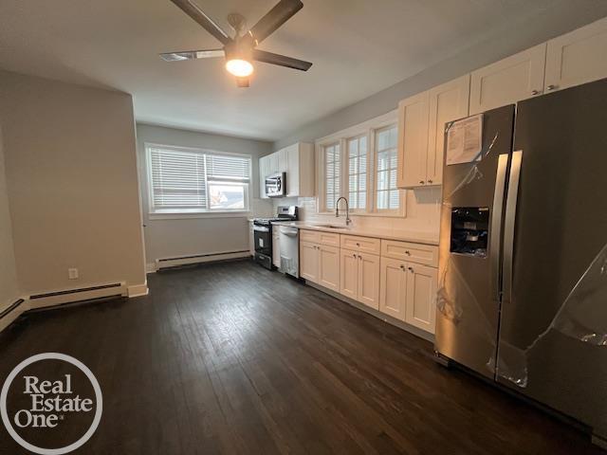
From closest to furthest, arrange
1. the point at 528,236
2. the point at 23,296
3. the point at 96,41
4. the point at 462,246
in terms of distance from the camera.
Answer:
the point at 528,236
the point at 462,246
the point at 96,41
the point at 23,296

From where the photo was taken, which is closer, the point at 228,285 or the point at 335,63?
the point at 335,63

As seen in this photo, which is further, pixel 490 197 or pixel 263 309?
pixel 263 309

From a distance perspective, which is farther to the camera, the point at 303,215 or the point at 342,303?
the point at 303,215

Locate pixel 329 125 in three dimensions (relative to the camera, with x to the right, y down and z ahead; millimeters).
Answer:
(441, -1725, 4121)

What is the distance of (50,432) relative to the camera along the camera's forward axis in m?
1.36

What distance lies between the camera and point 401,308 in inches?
92.7

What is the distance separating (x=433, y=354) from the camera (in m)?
2.05

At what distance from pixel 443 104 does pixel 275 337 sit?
2645mm

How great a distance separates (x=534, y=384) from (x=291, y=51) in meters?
3.19

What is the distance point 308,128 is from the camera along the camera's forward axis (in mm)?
4621

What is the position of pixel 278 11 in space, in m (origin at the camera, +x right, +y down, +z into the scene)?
(-0.16, -1.36, 1.54)

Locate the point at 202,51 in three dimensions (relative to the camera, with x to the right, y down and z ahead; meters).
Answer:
(-0.81, -1.41, 1.96)

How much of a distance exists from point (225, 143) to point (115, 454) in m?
5.09

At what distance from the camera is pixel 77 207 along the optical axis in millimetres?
3088

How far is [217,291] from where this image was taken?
11.7 ft

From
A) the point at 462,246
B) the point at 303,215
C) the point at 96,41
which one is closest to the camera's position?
the point at 462,246

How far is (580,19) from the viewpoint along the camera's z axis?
1.72m

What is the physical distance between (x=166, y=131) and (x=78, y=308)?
3308mm

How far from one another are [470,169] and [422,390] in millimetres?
1541

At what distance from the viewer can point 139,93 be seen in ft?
10.6

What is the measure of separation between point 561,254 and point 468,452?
1146mm

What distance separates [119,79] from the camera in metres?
2.85
